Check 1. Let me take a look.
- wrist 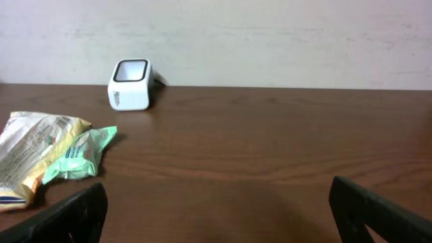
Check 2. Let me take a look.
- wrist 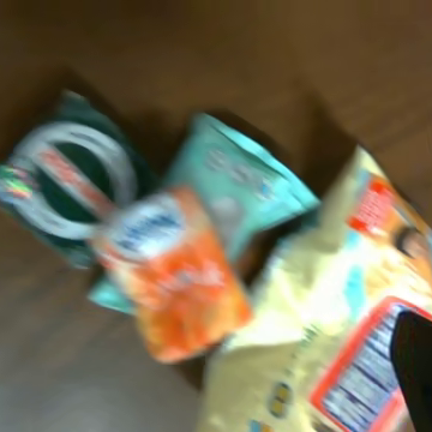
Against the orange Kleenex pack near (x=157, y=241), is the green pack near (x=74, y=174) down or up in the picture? up
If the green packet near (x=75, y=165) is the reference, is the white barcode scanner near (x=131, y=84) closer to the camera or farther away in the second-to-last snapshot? farther
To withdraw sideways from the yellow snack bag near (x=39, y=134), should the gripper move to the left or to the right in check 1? right
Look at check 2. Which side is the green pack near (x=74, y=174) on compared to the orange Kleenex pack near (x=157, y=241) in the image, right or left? left
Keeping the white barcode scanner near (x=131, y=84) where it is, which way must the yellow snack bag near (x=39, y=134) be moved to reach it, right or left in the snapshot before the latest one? right
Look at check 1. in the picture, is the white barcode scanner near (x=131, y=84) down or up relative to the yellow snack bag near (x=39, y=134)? up
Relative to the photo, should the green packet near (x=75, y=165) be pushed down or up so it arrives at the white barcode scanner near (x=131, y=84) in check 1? up
